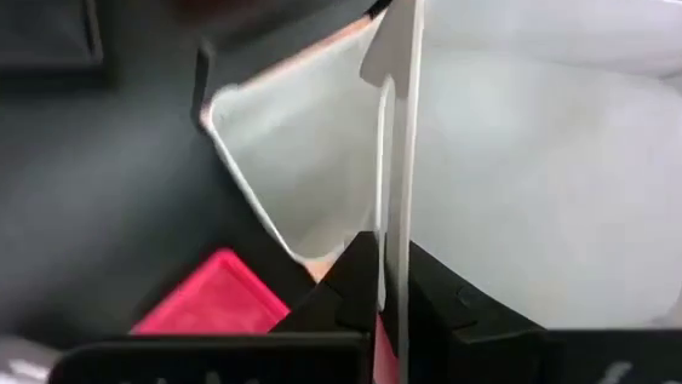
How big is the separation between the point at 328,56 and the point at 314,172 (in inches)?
4.47

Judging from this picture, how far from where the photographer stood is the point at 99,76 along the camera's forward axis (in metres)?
0.348

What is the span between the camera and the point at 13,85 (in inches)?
12.78

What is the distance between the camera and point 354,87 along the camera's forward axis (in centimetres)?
39.3

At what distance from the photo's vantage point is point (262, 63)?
1.321ft

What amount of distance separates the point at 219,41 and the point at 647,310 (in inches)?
15.29

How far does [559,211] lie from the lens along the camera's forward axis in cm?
17.2

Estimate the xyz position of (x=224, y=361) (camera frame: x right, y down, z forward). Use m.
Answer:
(-0.010, 0.015, 0.035)

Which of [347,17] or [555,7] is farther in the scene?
[347,17]

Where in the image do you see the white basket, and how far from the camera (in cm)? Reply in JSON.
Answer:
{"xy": [548, 177], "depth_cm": 17.2}

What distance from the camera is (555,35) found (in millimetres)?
157

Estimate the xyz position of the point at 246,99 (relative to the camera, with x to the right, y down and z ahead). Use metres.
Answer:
(-0.082, -0.081, 0.351)

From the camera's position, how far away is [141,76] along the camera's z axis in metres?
0.360

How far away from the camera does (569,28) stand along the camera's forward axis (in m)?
0.152

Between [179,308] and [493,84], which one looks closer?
[493,84]

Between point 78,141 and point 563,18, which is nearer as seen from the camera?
point 563,18

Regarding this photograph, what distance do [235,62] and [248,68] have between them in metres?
0.014

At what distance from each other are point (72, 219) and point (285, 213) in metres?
0.176
